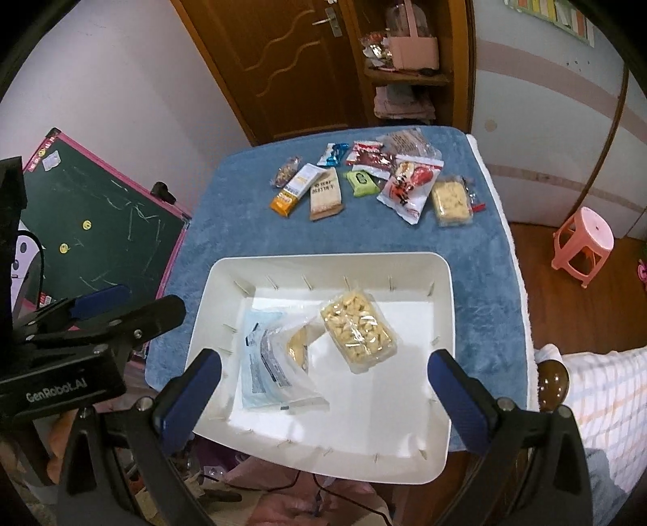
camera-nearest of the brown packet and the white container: The white container.
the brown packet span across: 0.057 m.
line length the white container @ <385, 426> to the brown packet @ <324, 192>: 0.400 m.
